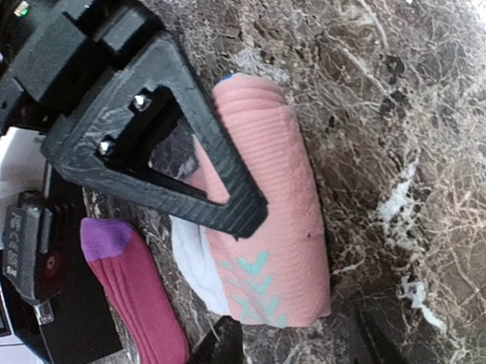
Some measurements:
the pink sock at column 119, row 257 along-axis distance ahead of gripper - 11.0 cm
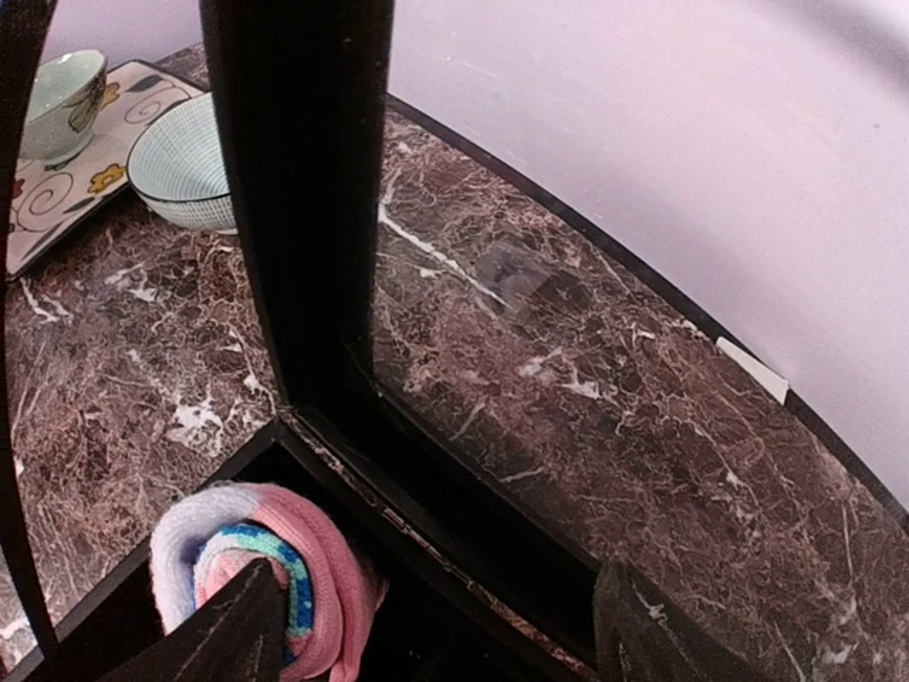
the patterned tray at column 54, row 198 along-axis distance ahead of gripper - 23.0 cm
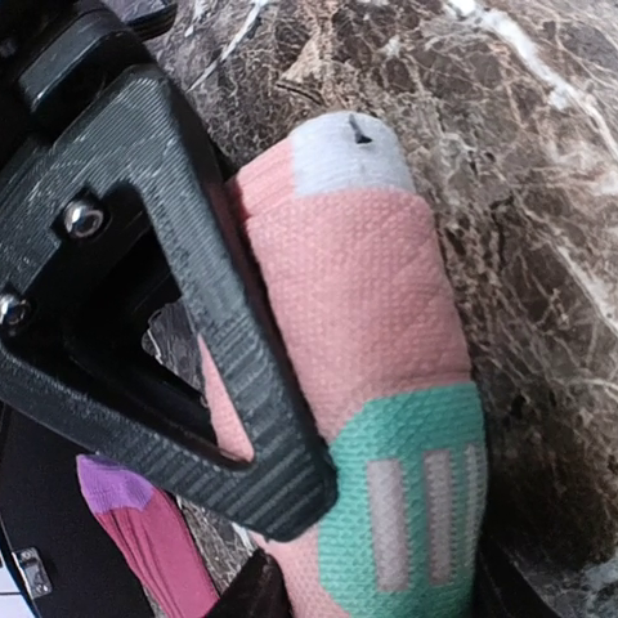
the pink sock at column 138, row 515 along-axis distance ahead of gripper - 7.0 cm
